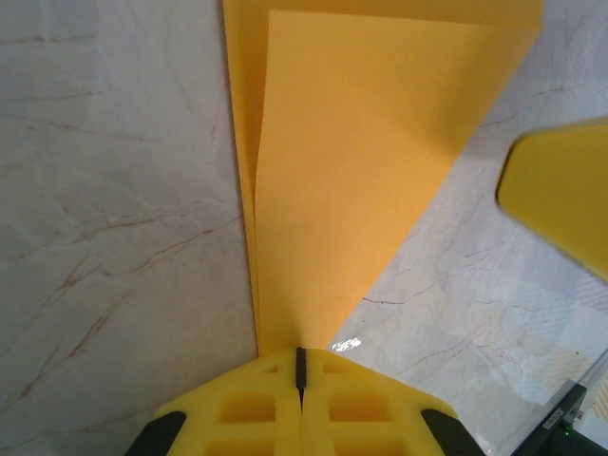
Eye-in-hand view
How far into the scene is point (123, 341), counting from the camera? Tell me briefly.
About 6.4 cm from the camera.
Compare the depth of point (240, 57) and point (446, 183). Which is farther? Answer in a sentence.
Point (446, 183) sits farther back.
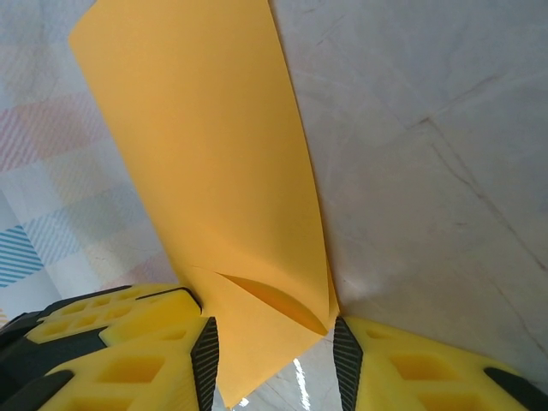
How far into the scene is point (390, 128), counting from the camera? Tell me briefly.
About 6.0 cm from the camera.
Compare the depth of point (104, 183) and point (62, 291). Which is farther? Answer in a sentence.
Point (62, 291) sits farther back.
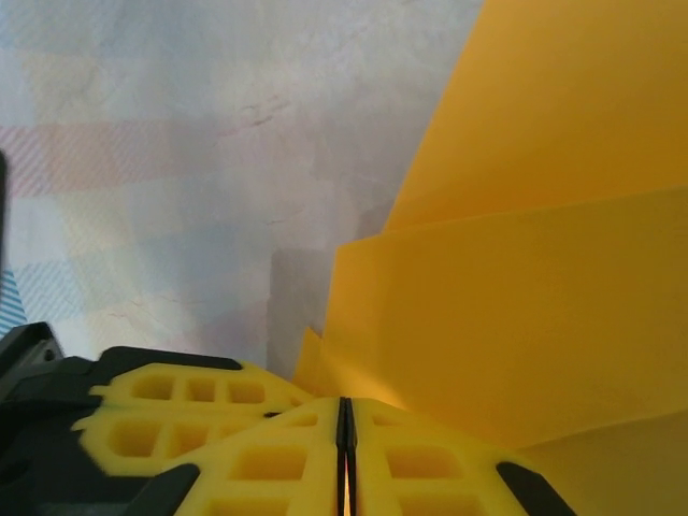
How far into the scene is point (134, 416), counting from the camera? Tell me briefly.
About 9.8 cm from the camera.
Compare the depth of point (110, 314) and point (485, 306). Which is farther? Answer in a sentence.
Point (110, 314) sits farther back.
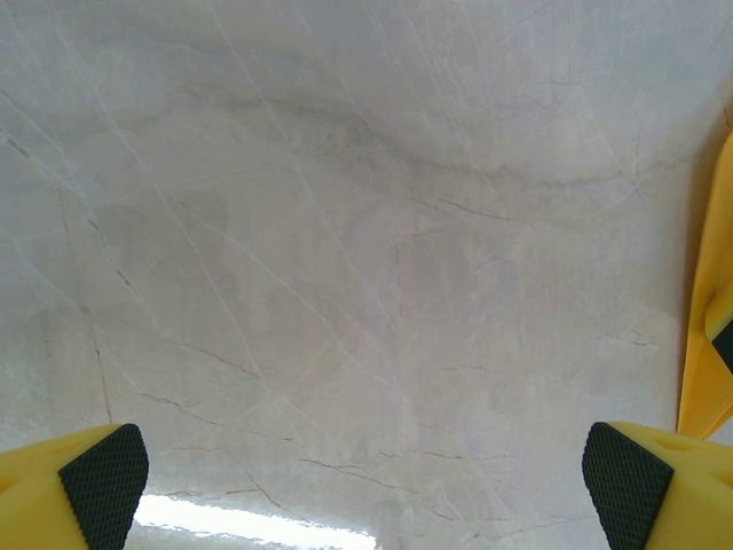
How far into the scene is point (385, 75), counting from the camera? Tell me briefly.
About 14.3 cm from the camera.
Compare the depth of point (631, 120) and point (662, 501). Which is farther? Answer in a sentence.
Point (631, 120) sits farther back.
